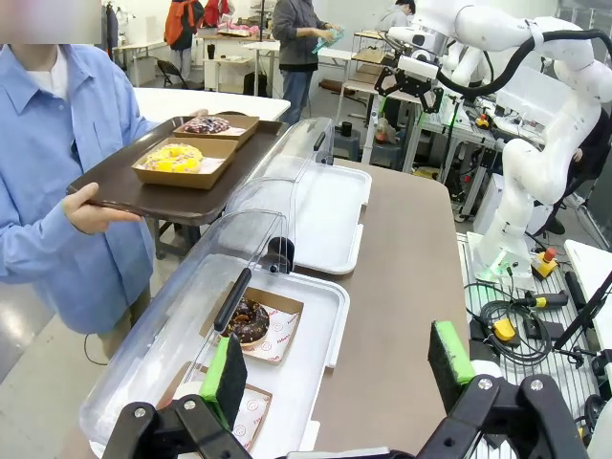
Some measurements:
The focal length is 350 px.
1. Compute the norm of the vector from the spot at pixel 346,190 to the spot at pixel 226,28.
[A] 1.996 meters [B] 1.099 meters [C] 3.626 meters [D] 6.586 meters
[C]
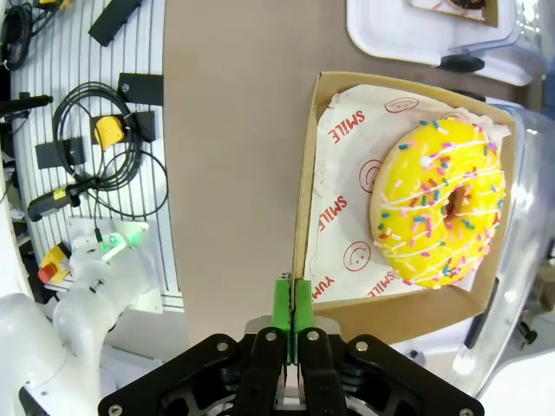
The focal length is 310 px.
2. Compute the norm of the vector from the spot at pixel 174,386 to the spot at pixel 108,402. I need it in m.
0.021 meters.
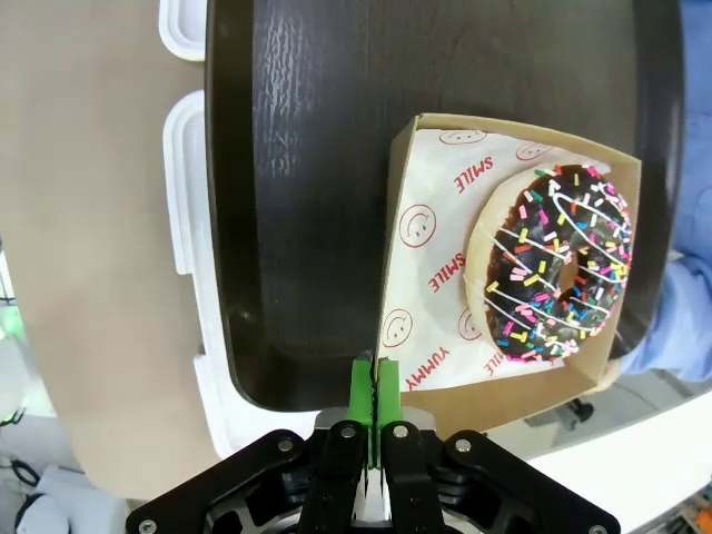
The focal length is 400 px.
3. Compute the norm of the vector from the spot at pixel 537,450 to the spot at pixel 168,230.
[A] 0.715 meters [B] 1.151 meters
[A]
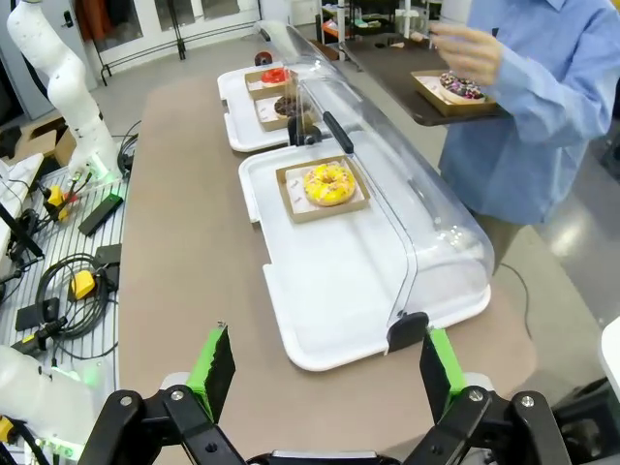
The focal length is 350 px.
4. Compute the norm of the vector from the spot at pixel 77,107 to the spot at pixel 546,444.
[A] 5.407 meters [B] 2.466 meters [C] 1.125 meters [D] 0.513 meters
[C]
